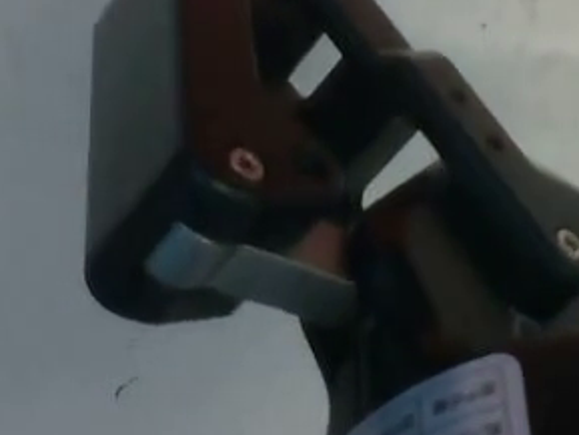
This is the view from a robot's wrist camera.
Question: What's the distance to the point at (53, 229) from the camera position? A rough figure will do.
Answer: Somewhere near 46 cm.

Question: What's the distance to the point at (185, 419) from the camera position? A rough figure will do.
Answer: Somewhere near 53 cm.

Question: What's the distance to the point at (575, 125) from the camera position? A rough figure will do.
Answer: Somewhere near 43 cm.

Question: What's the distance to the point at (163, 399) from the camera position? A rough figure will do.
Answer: Somewhere near 52 cm.

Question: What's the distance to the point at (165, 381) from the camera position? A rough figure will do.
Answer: Somewhere near 51 cm.

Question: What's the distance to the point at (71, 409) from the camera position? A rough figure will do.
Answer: Somewhere near 52 cm.

